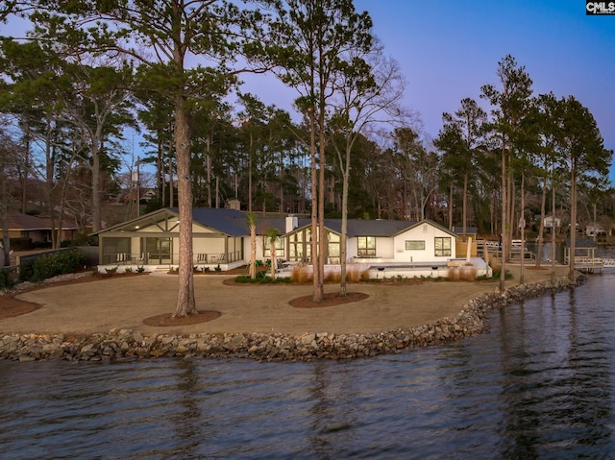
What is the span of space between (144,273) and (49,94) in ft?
55.0

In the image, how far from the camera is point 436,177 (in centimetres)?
5212

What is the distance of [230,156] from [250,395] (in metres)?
46.3

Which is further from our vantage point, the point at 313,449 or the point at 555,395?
the point at 555,395

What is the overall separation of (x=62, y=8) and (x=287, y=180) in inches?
1673

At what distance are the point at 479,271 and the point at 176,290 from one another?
1828 cm

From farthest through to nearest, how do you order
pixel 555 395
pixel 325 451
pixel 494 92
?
1. pixel 494 92
2. pixel 555 395
3. pixel 325 451

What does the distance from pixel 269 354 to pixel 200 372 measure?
202 cm

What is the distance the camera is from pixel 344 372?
10.6 m

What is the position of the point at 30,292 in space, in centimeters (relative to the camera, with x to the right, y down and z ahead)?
(-1422, 320, 2103)

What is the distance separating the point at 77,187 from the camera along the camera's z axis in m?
39.8

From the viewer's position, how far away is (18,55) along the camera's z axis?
1241 centimetres

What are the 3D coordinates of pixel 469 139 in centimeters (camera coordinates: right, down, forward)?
(1378, -769, 3491)

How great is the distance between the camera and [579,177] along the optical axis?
28312 mm

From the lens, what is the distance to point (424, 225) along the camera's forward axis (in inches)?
1226

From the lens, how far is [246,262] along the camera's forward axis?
106 feet

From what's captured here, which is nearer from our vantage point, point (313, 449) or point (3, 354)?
point (313, 449)

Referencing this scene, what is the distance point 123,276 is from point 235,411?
70.7 ft

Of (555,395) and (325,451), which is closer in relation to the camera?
(325,451)

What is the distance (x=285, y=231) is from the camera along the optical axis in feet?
105

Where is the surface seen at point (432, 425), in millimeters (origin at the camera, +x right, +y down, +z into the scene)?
(2382, 3723, 7789)

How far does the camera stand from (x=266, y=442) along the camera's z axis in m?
7.27

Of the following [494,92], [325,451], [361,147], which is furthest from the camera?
[361,147]
